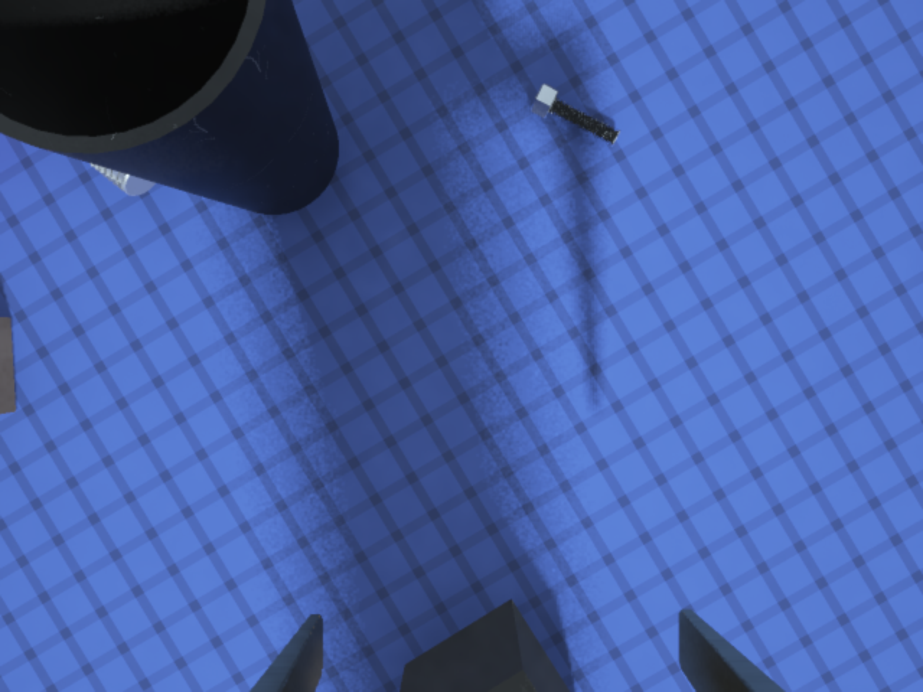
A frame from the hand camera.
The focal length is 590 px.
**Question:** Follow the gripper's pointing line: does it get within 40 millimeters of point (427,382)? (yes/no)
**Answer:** no

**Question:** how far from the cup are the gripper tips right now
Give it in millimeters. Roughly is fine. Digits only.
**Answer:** 182

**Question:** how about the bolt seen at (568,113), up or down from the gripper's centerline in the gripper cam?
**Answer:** up

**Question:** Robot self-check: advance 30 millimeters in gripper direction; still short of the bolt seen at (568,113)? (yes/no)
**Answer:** yes

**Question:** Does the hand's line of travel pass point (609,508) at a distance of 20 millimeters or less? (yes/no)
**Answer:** no

